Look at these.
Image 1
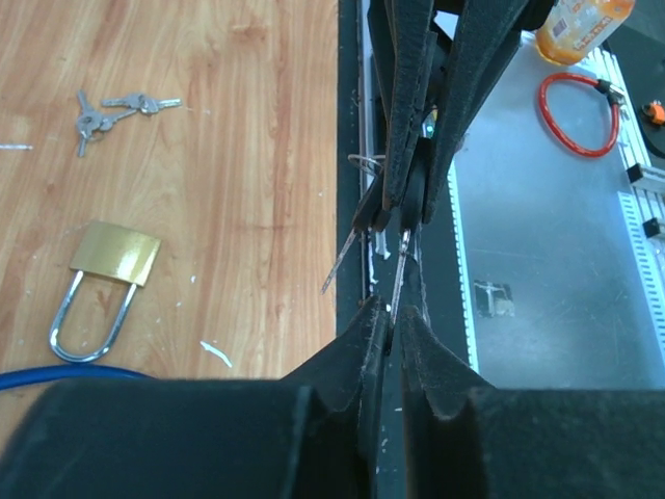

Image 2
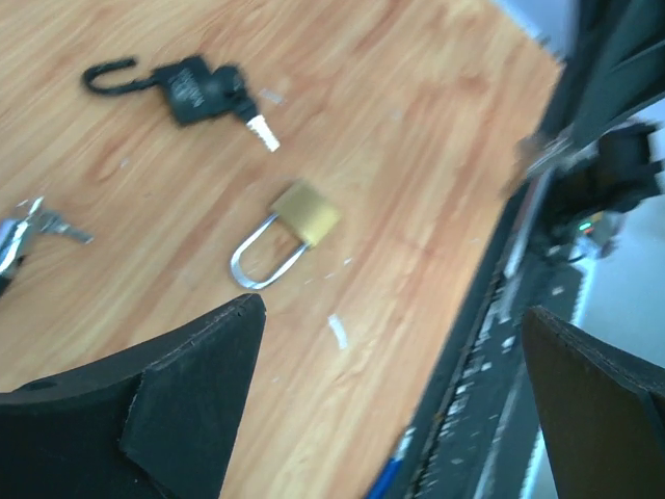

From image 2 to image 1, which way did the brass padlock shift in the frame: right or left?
left

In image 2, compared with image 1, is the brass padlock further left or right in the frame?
right

